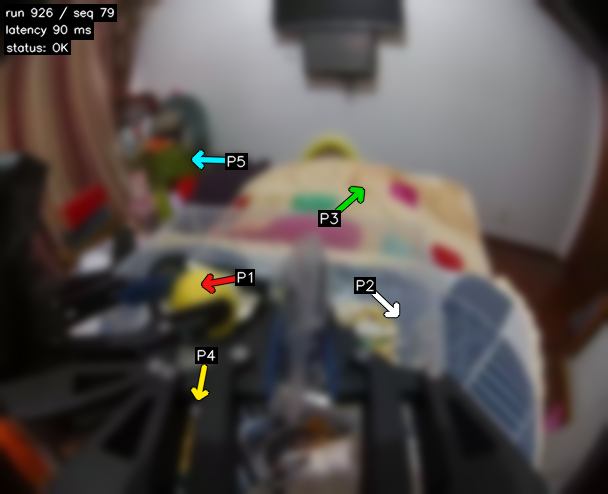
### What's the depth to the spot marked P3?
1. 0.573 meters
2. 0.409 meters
1

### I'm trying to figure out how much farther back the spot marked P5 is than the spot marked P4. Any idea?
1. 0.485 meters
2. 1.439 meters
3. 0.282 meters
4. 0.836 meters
2

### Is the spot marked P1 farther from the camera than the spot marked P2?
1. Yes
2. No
2

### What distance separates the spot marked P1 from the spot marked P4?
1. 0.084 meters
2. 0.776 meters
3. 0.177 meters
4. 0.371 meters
1

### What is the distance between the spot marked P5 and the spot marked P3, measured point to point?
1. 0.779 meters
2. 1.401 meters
2

